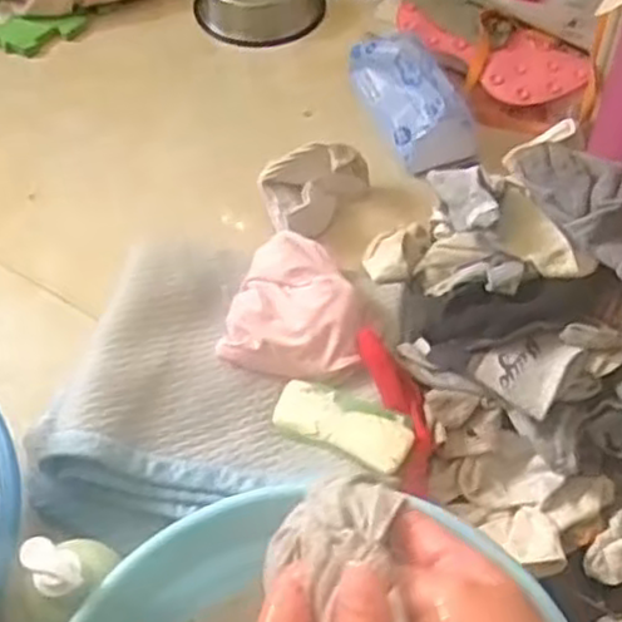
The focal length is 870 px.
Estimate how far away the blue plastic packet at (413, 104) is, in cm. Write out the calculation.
Opposite edges: (371, 38), (455, 166)
Real span: about 17.5 cm
Span in the image = sqrt((455 - 371)^2 + (166 - 38)^2) = 153 px
Distance = focal length * real span / span in the image = 870 * 17.5 / 153 = 99.5 cm
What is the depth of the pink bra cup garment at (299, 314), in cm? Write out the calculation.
Opposite edges: (316, 241), (270, 375)
Real span: about 12.8 cm
Span in the image = sqrt((316 - 270)^2 + (375 - 241)^2) = 142 px
Distance = focal length * real span / span in the image = 870 * 12.8 / 142 = 78.4 cm
